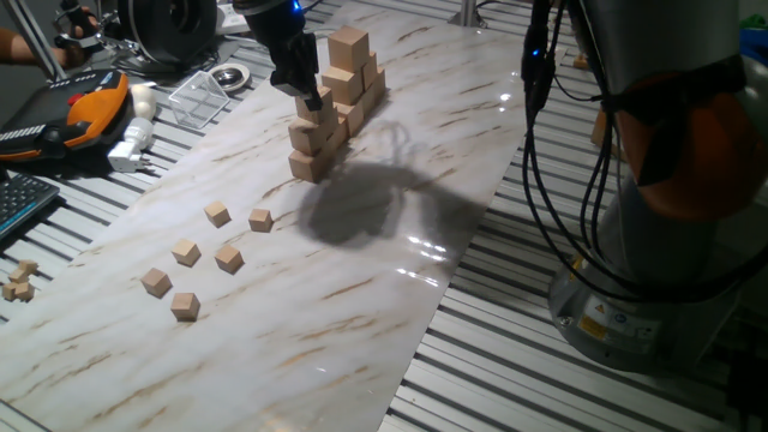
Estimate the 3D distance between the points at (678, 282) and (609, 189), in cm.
14.0
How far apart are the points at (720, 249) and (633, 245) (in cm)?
10.1
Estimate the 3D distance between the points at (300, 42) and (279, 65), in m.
0.056
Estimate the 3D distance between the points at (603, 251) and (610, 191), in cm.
7.9
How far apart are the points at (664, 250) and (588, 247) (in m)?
0.091
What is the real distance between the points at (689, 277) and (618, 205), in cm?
11.5
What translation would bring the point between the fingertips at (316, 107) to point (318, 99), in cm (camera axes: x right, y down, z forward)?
0.5, -1.1, -0.7
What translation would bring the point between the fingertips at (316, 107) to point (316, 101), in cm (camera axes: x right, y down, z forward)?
0.3, -0.5, -2.1
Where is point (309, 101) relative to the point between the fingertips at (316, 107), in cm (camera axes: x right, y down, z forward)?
-0.7, -0.3, -2.8
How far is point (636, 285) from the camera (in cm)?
66.6
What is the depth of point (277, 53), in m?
0.752
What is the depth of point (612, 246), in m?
0.678
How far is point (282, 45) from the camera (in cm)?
75.2
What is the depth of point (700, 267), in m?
0.649
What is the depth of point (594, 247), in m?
0.701
